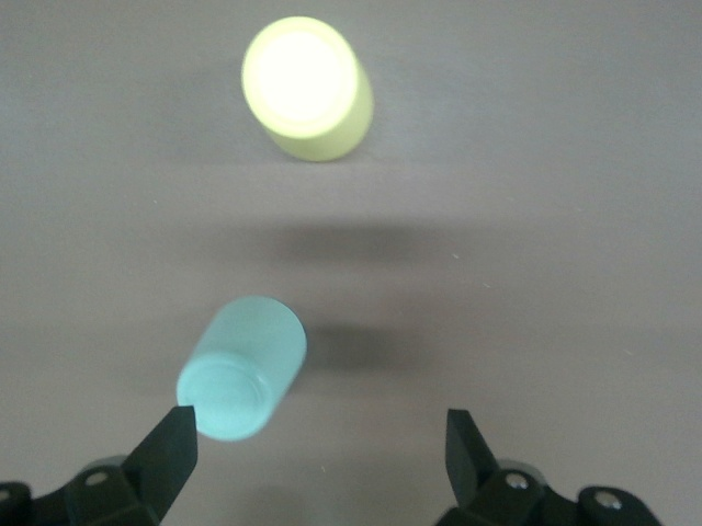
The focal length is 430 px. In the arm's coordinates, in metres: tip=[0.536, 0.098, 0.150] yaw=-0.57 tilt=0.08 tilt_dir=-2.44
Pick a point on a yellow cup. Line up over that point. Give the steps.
Yellow cup: pixel (305, 84)
Going straight down, the gripper lands at: (341, 306)
Offset right in the image ≈ -0.011 m
Offset up in the image ≈ 0.136 m
Image right, in the arm's axes = (cos(yaw), sin(yaw)) = (cos(-0.57), sin(-0.57)) = (0.842, -0.540)
Image up, in the arm's axes = (-sin(yaw), cos(yaw)) = (0.540, 0.842)
Move = offset right × image right + offset up × image up = -0.011 × (0.842, -0.540) + 0.136 × (0.540, 0.842) = (0.064, 0.120) m
Goal = tip + move = (0.536, 0.098) + (0.064, 0.120) = (0.600, 0.218) m
Length of the move = √(0.064² + 0.120²) = 0.136 m
Already lined up (within 0.02 m)? 0.136 ≥ 0.02, so no
